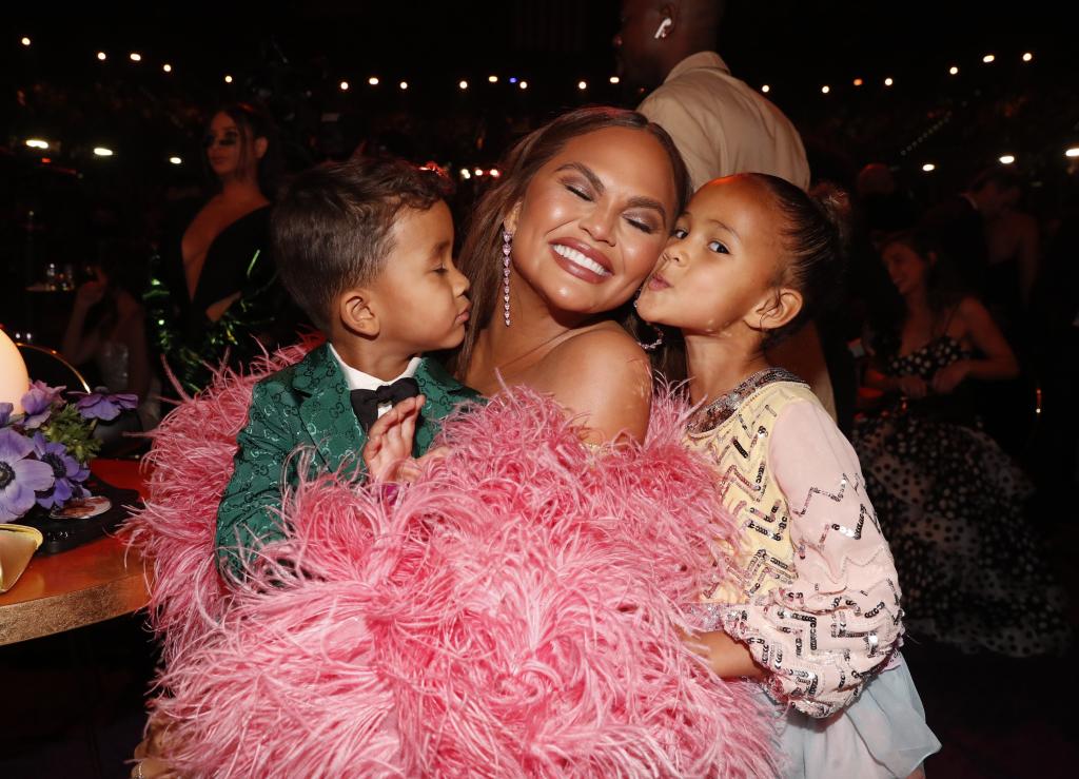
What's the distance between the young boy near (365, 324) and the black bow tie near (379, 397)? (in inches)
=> They're about 3.6 in apart.
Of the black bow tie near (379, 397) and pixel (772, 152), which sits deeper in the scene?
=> pixel (772, 152)
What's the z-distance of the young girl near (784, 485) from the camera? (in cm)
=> Maybe 113.4 cm.
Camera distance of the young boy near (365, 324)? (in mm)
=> It's 1255 mm away.
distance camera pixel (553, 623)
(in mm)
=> The camera is 989 mm from pixel (553, 623).
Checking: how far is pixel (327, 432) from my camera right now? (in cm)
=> Maybe 122.6 cm.
